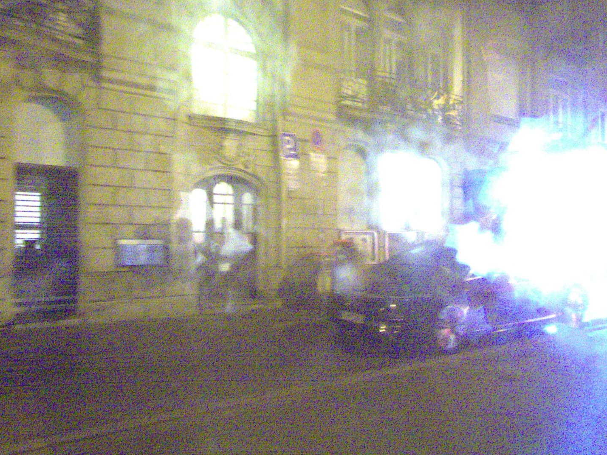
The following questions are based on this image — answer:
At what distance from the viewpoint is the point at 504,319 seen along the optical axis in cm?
633

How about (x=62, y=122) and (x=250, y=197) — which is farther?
(x=250, y=197)

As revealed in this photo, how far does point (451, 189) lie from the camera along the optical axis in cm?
1227

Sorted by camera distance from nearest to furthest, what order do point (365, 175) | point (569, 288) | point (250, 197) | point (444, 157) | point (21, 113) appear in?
point (21, 113) < point (569, 288) < point (250, 197) < point (365, 175) < point (444, 157)

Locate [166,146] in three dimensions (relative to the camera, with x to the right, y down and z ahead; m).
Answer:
(-2.50, -1.41, 7.45)

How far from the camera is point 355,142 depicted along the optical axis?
10.4m

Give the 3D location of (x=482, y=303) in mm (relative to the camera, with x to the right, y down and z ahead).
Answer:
(2522, 1038, 6153)

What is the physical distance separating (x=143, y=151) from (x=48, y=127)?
1.54 meters

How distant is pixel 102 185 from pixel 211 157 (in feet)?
7.09

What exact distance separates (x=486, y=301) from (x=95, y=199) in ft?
20.6

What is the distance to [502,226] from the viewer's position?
36.6 feet

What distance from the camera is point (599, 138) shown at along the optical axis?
59.5 feet

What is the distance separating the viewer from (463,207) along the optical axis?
40.8 ft

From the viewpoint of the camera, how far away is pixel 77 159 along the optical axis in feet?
22.2

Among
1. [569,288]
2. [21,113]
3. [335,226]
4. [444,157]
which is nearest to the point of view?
[21,113]

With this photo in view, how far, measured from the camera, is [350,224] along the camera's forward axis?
10365 mm

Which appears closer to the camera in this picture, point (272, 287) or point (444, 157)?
point (272, 287)

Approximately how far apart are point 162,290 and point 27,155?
9.97 feet

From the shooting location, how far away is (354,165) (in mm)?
10509

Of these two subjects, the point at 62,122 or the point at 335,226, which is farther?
the point at 335,226

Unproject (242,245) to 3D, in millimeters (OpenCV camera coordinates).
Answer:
(-1317, 378, 8818)

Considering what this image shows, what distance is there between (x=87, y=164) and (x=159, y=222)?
1504 millimetres

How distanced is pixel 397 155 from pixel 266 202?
4413 millimetres
